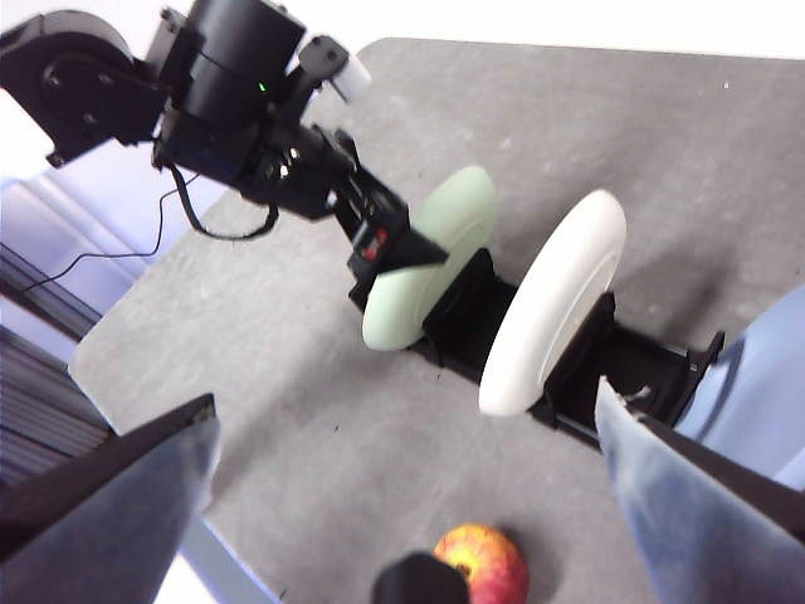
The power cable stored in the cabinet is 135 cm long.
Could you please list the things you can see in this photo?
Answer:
I can see a black robot arm, a pale green plate, a white plate, a black rack, part of a blue object, a red and yellow fruit, and gripper fingers on a gray table.
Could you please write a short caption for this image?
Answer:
Robot arm at a dish rack
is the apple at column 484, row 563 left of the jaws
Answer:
no
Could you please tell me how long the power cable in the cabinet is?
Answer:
The power cable in the cabinet is 135 cm long.
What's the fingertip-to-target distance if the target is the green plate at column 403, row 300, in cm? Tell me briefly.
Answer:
Approximately 34.2 centimeters.
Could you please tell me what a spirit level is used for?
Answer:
A spirit level is used to check whether a surface is perfectly horizontal or vertical.
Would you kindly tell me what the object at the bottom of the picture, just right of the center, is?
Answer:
It is a red and yellow fruit that looks like an apple.
